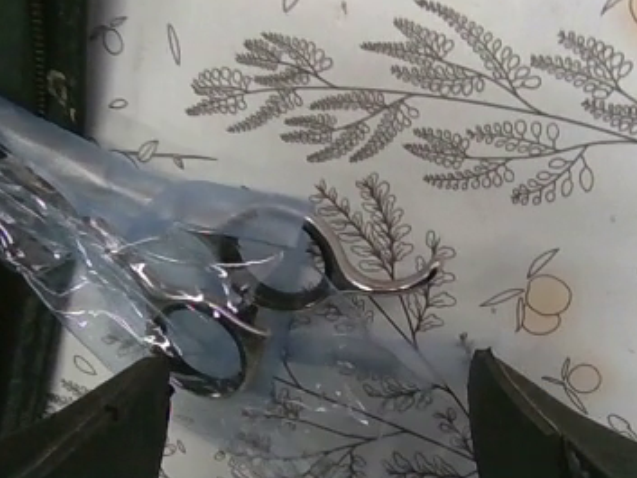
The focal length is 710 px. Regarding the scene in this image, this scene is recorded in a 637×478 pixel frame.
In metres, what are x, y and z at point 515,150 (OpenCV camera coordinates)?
(0.040, -0.018, 0.145)

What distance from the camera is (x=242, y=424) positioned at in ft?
0.566

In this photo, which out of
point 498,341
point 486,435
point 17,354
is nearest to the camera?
point 486,435

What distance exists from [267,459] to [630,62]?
0.393ft

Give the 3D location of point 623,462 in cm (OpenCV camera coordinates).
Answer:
(3.9, 2.8, 8.8)

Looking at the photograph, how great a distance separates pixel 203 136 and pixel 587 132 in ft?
0.265

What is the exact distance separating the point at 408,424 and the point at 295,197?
0.059 metres

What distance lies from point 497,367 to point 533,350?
21 mm

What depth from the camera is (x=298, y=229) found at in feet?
0.517

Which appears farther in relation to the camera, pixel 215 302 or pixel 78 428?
pixel 215 302

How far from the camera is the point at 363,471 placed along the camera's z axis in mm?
168

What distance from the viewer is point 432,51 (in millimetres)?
144

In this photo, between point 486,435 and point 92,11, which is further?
point 92,11

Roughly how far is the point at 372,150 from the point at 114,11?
6.4 cm

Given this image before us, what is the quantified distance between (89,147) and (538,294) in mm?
103

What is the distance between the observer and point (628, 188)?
141 millimetres

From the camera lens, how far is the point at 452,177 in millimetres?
149

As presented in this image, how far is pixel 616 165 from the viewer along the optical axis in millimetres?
141

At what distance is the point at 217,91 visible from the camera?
0.513 feet

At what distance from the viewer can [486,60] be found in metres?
0.142

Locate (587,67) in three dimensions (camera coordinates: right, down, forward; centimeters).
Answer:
(5.2, -3.3, 13.8)

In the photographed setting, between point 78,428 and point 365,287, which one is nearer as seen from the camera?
point 78,428

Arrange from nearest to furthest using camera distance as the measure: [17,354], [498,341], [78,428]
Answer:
[78,428]
[498,341]
[17,354]
